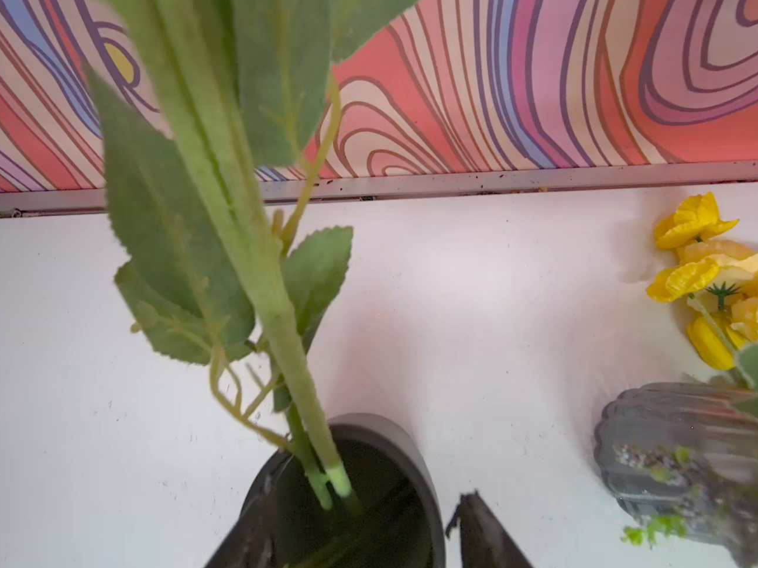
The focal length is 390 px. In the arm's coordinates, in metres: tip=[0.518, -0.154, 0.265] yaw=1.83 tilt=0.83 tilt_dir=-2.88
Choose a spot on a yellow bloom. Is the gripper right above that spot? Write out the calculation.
Yellow bloom: pixel (695, 220)
Spot straight below the gripper: (364, 474)
Offset right in the picture: about 0.295 m
Offset up in the picture: about 0.195 m
Picture right, in the arm's axes = (cos(yaw), sin(yaw)) = (cos(1.83), sin(1.83)) = (-0.256, 0.967)
Picture up, in the arm's axes = (-sin(yaw), cos(yaw)) = (-0.967, -0.256)
Move = offset right * picture right + offset up * picture up = 0.295 * (-0.256, 0.967) + 0.195 * (-0.967, -0.256) = (-0.264, 0.235) m
Goal = tip + move = (0.518, -0.154) + (-0.264, 0.235) = (0.254, 0.081) m
Distance to move = sqrt((-0.264)^2 + 0.235^2) = 0.353 m
Lined up (within 0.02 m)? 0.353 >= 0.02, so no
